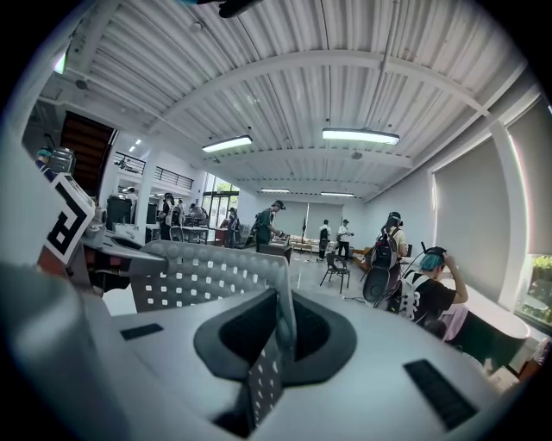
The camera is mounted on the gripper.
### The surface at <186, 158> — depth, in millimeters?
about 2916 millimeters

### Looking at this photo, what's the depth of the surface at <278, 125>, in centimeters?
about 197.9 centimeters

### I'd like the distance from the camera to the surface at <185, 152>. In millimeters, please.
about 2790 millimeters

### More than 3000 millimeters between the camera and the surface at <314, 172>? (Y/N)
Y

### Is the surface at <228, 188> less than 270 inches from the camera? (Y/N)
Y

